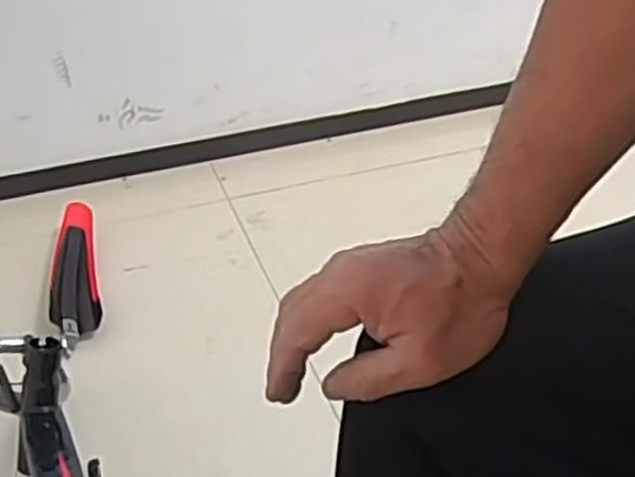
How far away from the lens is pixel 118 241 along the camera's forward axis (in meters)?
1.342

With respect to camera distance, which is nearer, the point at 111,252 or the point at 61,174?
the point at 111,252

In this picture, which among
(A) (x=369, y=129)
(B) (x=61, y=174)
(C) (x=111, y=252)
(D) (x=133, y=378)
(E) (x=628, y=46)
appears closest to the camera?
(E) (x=628, y=46)

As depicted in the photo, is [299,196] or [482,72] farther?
[482,72]

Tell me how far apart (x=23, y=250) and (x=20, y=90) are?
27.5cm

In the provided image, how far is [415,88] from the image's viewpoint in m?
1.673

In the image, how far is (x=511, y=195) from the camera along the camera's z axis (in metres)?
0.428

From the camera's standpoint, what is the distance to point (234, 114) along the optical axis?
5.121ft

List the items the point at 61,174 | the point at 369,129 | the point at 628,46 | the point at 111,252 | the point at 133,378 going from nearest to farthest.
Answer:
the point at 628,46
the point at 133,378
the point at 111,252
the point at 61,174
the point at 369,129

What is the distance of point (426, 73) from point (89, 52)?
0.684m

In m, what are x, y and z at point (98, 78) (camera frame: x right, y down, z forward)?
(-0.388, -0.284, 1.394)

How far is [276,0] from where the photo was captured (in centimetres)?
143.6

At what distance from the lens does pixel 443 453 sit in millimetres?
492

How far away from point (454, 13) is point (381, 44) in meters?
0.155

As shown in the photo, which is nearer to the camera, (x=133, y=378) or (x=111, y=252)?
(x=133, y=378)

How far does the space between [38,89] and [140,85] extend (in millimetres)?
183

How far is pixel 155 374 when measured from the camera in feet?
3.703

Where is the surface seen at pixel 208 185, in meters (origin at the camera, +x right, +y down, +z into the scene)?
(-0.205, -0.099, 1.508)

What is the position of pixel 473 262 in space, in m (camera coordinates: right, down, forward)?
(0.080, 0.012, 0.437)

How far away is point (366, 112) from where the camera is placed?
1.668m

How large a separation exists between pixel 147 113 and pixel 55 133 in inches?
6.82

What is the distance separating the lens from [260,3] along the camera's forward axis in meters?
1.427

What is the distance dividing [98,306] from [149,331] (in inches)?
3.80
